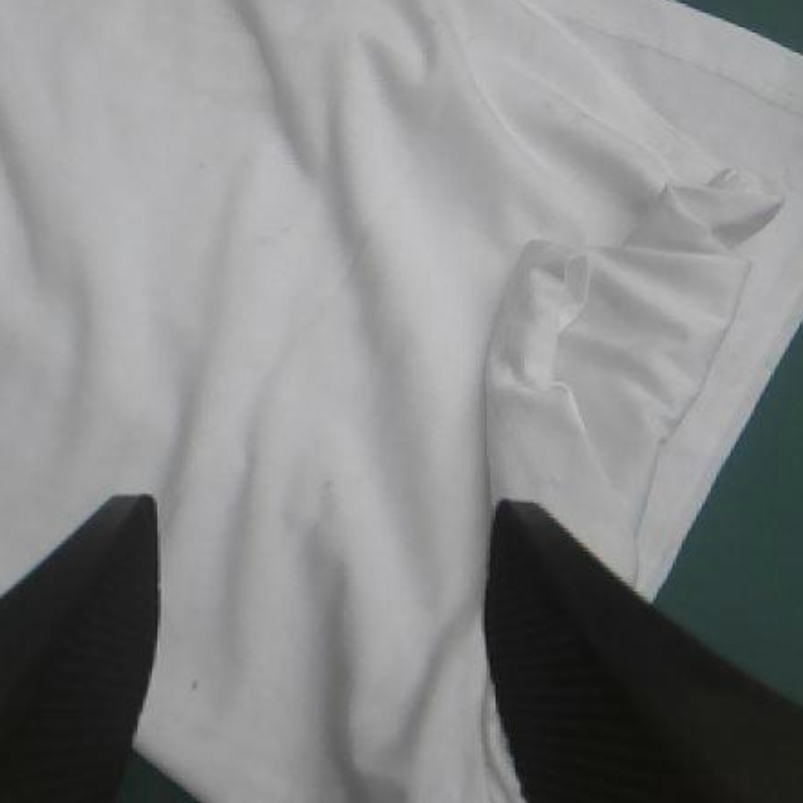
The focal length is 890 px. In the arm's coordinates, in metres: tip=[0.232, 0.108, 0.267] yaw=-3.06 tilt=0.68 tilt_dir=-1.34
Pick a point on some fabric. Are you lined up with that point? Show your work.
Fabric: pixel (243, 297)
Going straight down, the gripper lands at: (377, 591)
Gap right in the image ≈ -0.050 m
Gap up in the image ≈ 0.105 m
Image right, in the arm's axes = (cos(yaw), sin(yaw)) = (cos(-3.06), sin(-3.06)) = (-0.997, -0.082)
Image up, in the arm's axes = (-sin(yaw), cos(yaw)) = (0.082, -0.997)
Move = gap right · image right + gap up · image up = -0.050 · (-0.997, -0.082) + 0.105 · (0.082, -0.997) = (0.058, -0.101) m
Goal = tip + move = (0.232, 0.108) + (0.058, -0.101) = (0.290, 0.007) m
Distance to move = √(0.058² + (-0.101)²) = 0.116 m
Lined up (within 0.02 m)? 0.116 ≥ 0.02, so no
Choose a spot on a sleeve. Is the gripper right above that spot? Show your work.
Sleeve: pixel (641, 297)
Going straight down, the gripper lands at: (377, 591)
Gap right in the image ≈ 0.095 m
Gap up in the image ≈ 0.102 m
Image right, in the arm's axes = (cos(yaw), sin(yaw)) = (cos(-3.06), sin(-3.06)) = (-0.997, -0.082)
Image up, in the arm's axes = (-sin(yaw), cos(yaw)) = (0.082, -0.997)
Move = gap right · image right + gap up · image up = 0.095 · (-0.997, -0.082) + 0.102 · (0.082, -0.997) = (-0.086, -0.109) m
Goal = tip + move = (0.232, 0.108) + (-0.086, -0.109) = (0.146, -0.001) m
Distance to move = √((-0.086)² + (-0.109)²) = 0.139 m
Lined up (within 0.02 m)? 0.139 ≥ 0.02, so no
